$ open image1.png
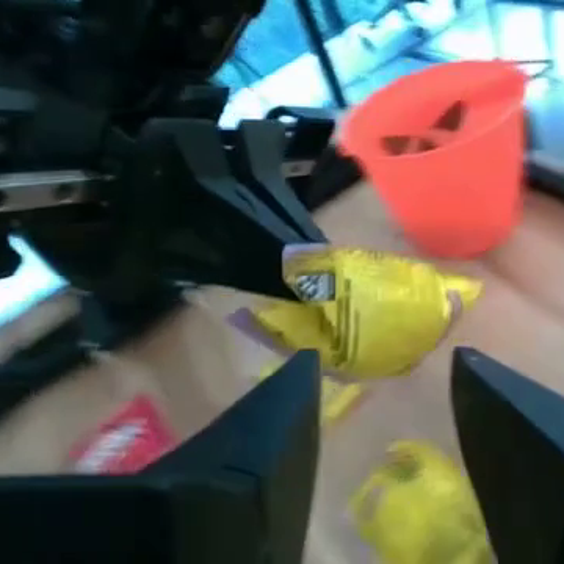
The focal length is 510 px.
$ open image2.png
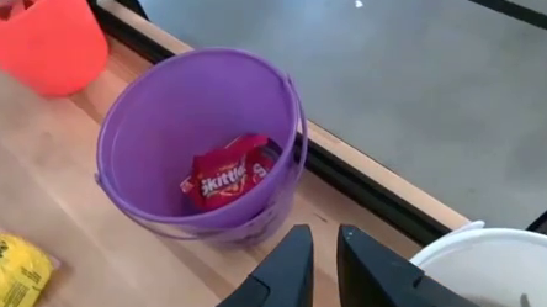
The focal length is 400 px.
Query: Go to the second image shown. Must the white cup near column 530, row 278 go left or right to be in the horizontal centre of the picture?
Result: left
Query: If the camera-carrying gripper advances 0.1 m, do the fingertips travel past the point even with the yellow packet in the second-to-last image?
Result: yes
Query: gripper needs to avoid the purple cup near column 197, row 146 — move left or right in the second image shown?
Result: right
